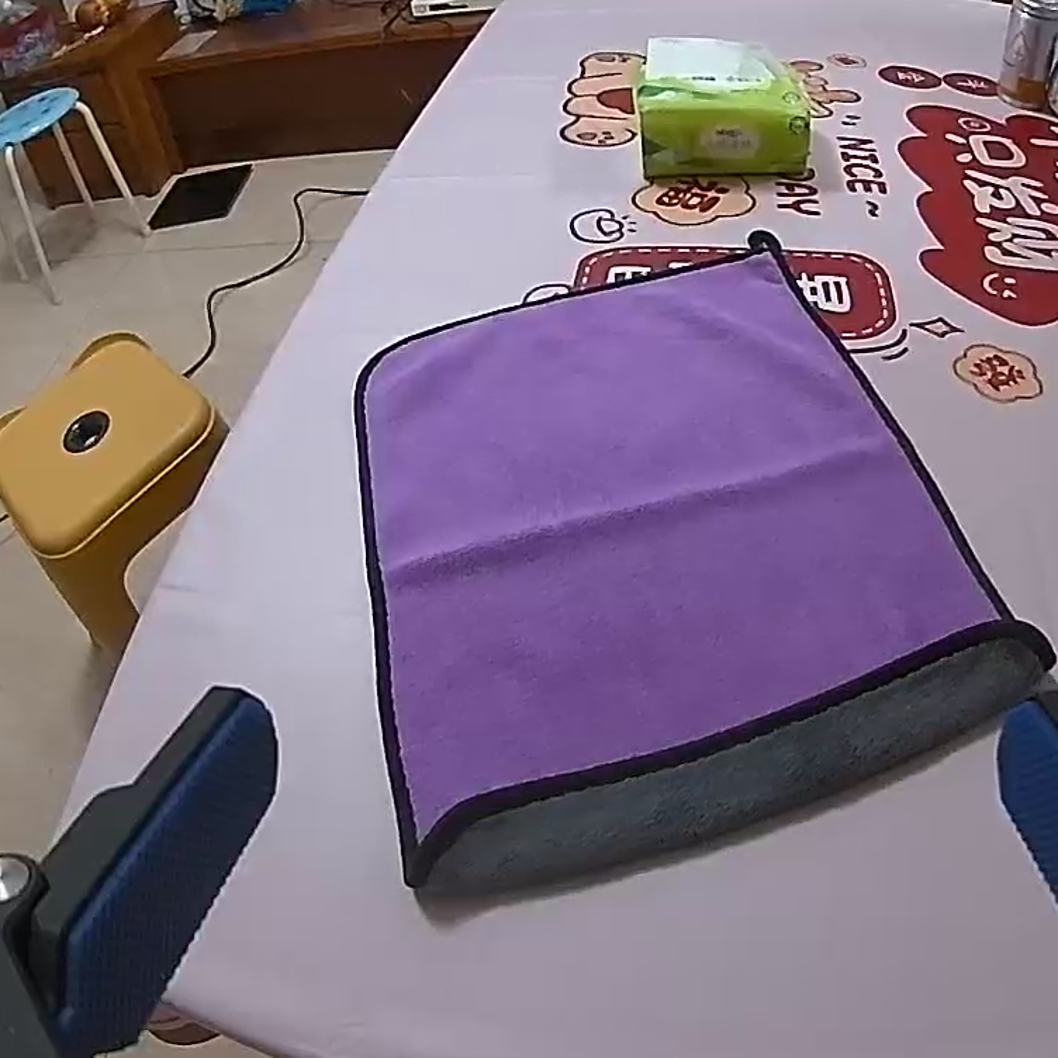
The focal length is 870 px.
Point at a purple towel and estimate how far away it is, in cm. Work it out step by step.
Position in the image: (676, 588)
Edges: (376, 632), (936, 492)
Size in the image = sqrt((936 - 376)^2 + (632 - 492)^2) = 577 px
Real size ≈ 29.5 cm
Distance = focal length * real size / size in the image = 870 * 29.5 / 577 = 44.5 cm
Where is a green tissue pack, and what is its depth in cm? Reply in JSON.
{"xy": [715, 106], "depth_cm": 61.7}
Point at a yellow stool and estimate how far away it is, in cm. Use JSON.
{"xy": [97, 467], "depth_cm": 89.2}
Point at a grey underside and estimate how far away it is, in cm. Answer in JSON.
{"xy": [652, 811], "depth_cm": 32.6}
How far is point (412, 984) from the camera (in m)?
0.289
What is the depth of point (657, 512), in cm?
44.0
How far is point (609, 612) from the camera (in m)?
0.401
